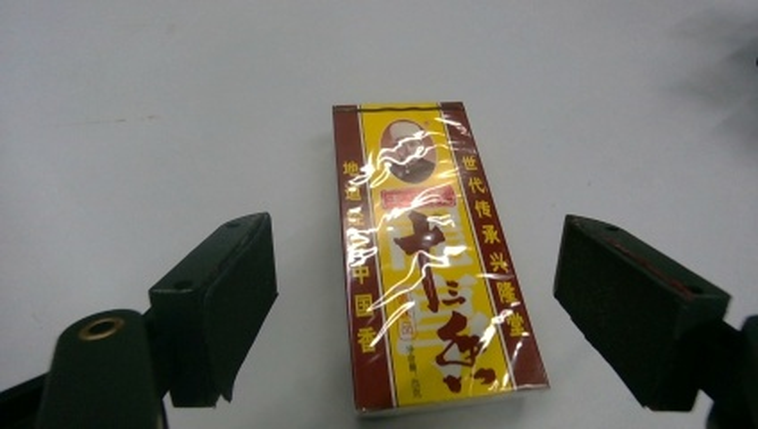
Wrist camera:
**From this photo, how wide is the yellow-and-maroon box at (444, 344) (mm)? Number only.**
57

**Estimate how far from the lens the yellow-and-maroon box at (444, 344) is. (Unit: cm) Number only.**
11.9

